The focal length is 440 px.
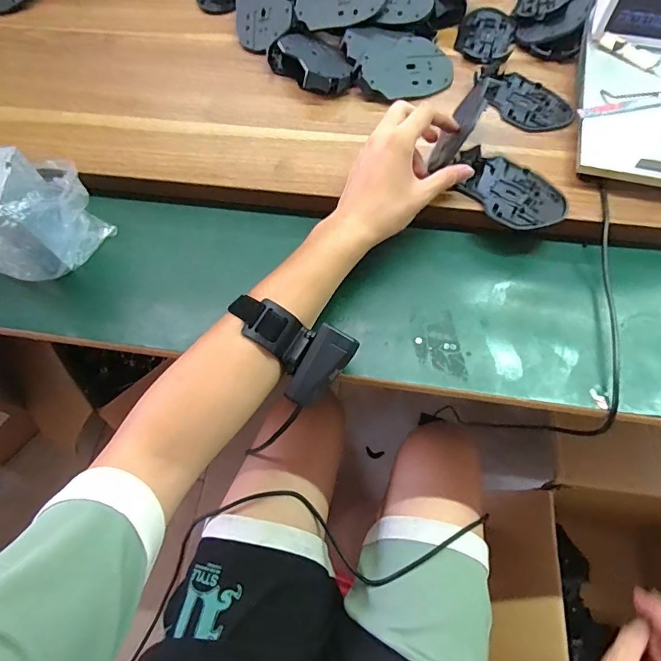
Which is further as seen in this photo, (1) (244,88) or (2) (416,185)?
(1) (244,88)

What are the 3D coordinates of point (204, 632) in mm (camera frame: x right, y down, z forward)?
(-122, 292, 419)

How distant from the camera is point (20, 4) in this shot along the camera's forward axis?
630 millimetres

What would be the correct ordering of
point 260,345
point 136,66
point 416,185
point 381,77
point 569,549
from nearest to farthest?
point 260,345, point 416,185, point 381,77, point 136,66, point 569,549

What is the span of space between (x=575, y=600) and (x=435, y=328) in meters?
0.874

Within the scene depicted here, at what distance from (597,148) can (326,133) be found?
28.0 cm

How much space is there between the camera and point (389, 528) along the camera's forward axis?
1.643 feet

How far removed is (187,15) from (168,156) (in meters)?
0.329

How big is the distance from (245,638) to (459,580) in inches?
8.66

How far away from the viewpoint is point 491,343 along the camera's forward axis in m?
0.405

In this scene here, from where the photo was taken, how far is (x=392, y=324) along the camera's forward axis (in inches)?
16.39

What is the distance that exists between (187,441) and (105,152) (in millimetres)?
350

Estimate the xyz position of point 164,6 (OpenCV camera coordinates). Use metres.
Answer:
(-0.250, -0.488, 0.658)

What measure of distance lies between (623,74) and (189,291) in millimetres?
529

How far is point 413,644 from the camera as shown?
423mm

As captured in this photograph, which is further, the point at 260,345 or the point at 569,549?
the point at 569,549

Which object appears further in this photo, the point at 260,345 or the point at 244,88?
the point at 244,88

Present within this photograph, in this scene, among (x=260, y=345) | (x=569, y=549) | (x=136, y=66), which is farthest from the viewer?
(x=569, y=549)

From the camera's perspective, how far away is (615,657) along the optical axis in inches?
15.97

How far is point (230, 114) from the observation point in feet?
1.704

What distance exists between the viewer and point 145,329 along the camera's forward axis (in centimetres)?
42.5

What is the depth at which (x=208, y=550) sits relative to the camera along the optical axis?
49.2 cm

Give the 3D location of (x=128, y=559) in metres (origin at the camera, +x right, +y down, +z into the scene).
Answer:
(-0.120, 0.136, 0.256)
